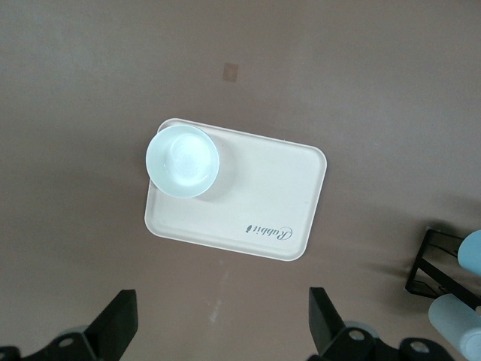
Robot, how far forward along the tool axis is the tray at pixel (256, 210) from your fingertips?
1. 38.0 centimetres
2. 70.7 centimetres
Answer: 1
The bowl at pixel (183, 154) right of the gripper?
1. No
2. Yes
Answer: 1
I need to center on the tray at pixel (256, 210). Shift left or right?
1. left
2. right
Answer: 2
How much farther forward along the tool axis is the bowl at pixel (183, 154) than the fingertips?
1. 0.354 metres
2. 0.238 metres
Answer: 1
